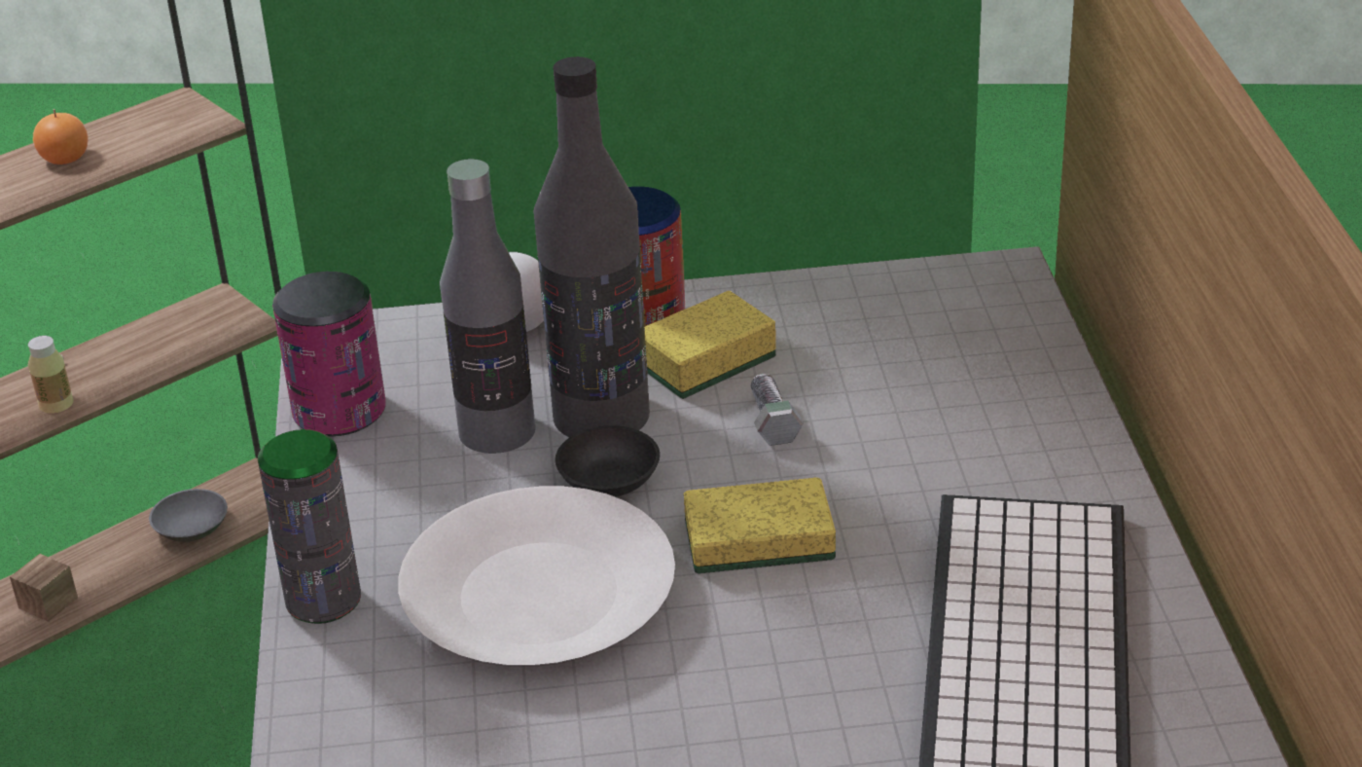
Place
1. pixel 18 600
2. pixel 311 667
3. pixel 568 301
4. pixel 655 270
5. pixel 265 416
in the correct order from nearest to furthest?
pixel 311 667 → pixel 568 301 → pixel 655 270 → pixel 18 600 → pixel 265 416

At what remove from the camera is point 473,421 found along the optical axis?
1628 mm

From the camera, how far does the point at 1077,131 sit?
1766 mm

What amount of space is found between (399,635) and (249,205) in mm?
2353

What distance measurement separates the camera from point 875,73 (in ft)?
6.769

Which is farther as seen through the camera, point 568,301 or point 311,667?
point 568,301

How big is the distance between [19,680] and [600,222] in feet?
4.962

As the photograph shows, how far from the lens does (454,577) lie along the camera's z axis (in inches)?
59.49

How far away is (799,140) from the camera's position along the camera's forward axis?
209.6 cm

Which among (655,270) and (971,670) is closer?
(971,670)

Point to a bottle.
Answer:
(590, 270)

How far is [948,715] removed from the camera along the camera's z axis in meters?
1.363

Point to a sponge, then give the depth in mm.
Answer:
(708, 344), 1689 mm

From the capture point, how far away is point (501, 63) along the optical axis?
2014 mm

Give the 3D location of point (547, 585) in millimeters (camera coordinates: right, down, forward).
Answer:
(-94, 142, 1505)

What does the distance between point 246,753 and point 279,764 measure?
1.279m

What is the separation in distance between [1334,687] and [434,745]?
564 millimetres

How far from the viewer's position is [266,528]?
2957 mm

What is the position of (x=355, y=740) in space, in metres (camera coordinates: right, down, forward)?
(-0.211, 0.231, 1.392)
